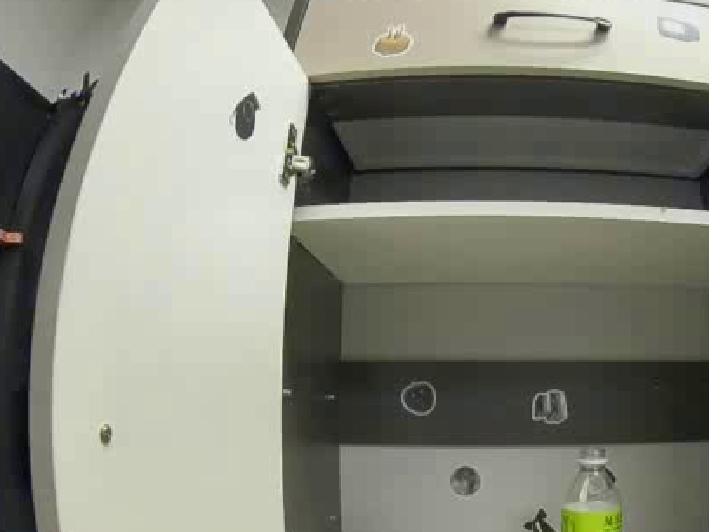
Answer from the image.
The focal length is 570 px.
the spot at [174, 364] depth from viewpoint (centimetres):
28.6
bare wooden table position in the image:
not visible
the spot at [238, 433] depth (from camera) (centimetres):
34.9
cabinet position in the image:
[530, 256]
